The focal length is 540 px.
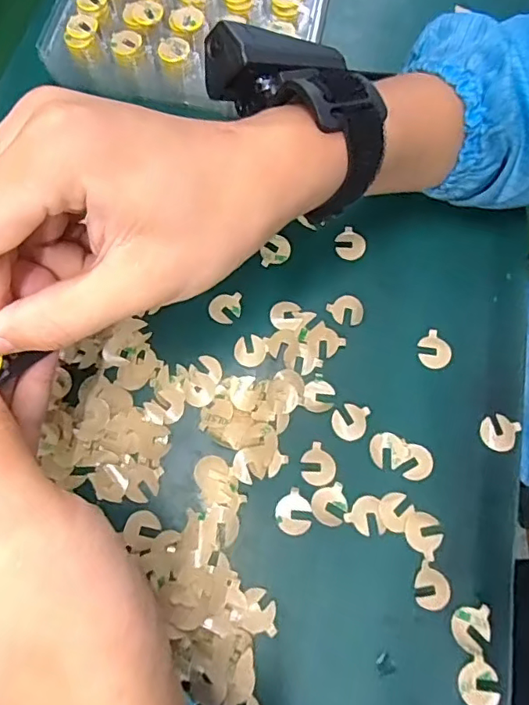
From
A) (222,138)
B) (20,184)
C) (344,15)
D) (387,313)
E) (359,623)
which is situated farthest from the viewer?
(344,15)

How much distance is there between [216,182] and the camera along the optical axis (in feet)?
0.592

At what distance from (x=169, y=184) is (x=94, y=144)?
1.07 inches

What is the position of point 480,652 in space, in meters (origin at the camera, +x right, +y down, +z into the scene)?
(0.095, 0.130, 0.274)

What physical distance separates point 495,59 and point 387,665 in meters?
0.277

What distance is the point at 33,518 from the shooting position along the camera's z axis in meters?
0.164

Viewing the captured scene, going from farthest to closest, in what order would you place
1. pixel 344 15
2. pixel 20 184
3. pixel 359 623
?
pixel 344 15, pixel 359 623, pixel 20 184

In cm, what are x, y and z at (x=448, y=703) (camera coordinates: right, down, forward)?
(7.9, 14.9, 27.0)

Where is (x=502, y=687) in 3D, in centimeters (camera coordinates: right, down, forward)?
(10.3, 14.2, 27.1)

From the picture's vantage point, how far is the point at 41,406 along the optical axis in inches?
8.71

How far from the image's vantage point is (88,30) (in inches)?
12.06

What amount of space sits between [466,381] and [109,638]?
21.0 centimetres

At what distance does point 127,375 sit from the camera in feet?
0.965

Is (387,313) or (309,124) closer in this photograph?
(309,124)

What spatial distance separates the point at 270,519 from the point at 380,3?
0.357m

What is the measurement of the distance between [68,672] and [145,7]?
1.115 ft

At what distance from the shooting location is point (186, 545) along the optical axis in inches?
10.94

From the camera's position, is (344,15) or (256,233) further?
(344,15)

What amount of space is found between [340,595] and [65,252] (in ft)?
0.659

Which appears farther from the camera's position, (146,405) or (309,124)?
(146,405)

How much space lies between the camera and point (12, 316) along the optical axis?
18.4cm

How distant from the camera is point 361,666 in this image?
272 mm

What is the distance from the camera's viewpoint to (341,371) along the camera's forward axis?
11.75 inches
